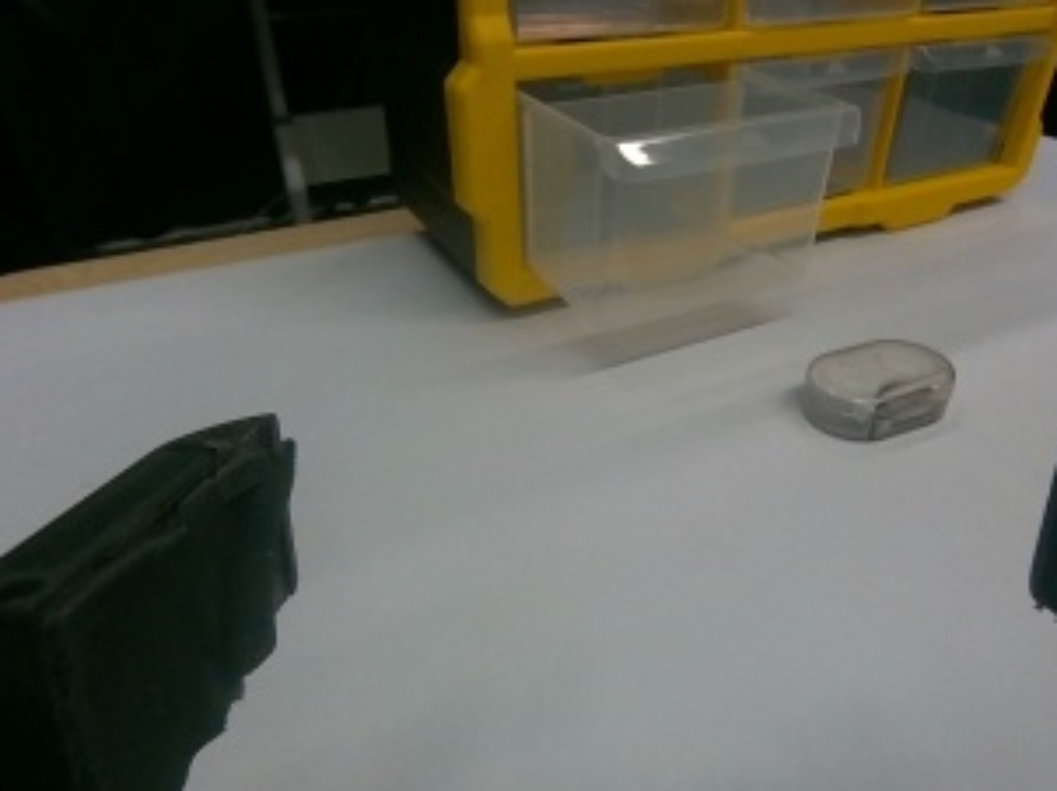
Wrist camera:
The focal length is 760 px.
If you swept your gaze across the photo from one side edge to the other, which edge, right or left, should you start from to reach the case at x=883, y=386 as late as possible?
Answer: Left.
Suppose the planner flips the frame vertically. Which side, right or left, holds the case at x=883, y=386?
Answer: Right.
